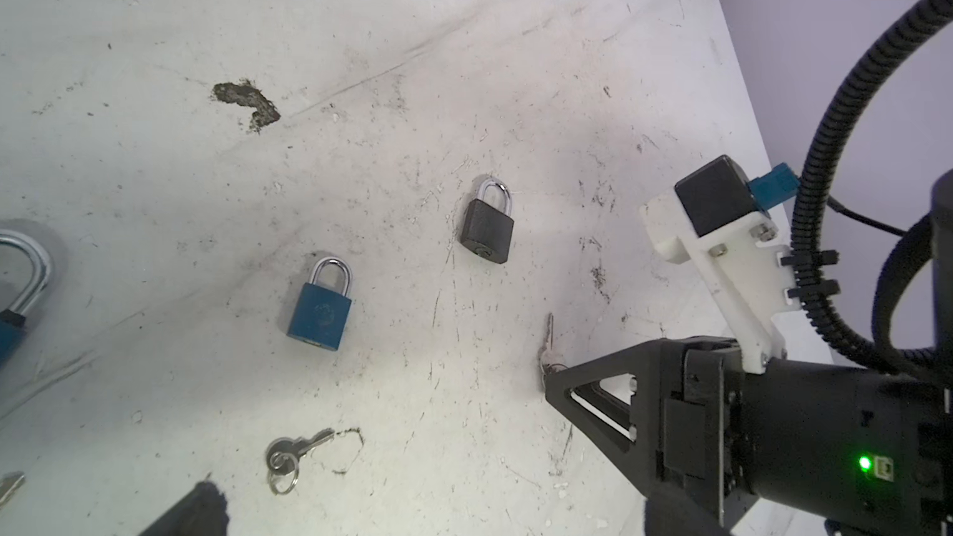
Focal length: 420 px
If I poke the dark scuff on its right side, will it slide toward the centre of the photo?
Answer:
No.
If the camera had to face away from the dark scuff, which way would it rotate, left or right?
Answer:
Right.
